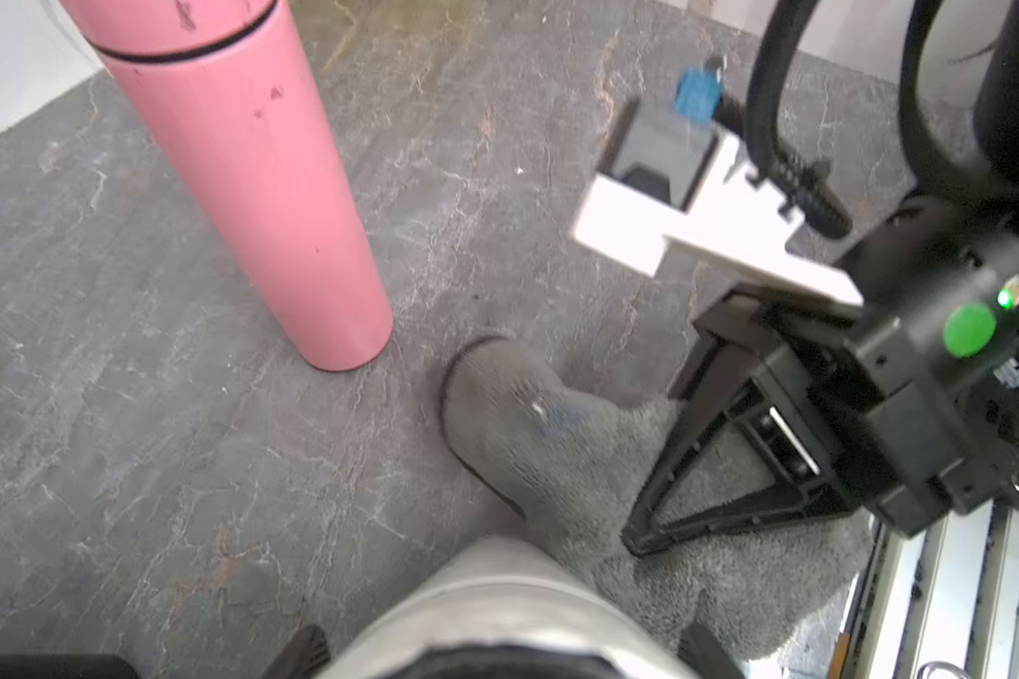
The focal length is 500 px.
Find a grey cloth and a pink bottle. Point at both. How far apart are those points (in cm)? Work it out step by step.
Grey cloth: pixel (563, 452), depth ≈ 18.5 cm
Pink bottle: pixel (178, 7), depth ≈ 14.1 cm
Offset across the image ≈ 17.0 cm
Depth offset = 18.5 - 14.1 = 4.4 cm
Distance = sqrt(offset across the image^2 + depth offset^2) = sqrt(17.0^2 + 4.4^2) = 17.6 cm
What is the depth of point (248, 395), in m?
0.31
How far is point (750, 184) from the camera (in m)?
0.16
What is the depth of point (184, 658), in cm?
24.4
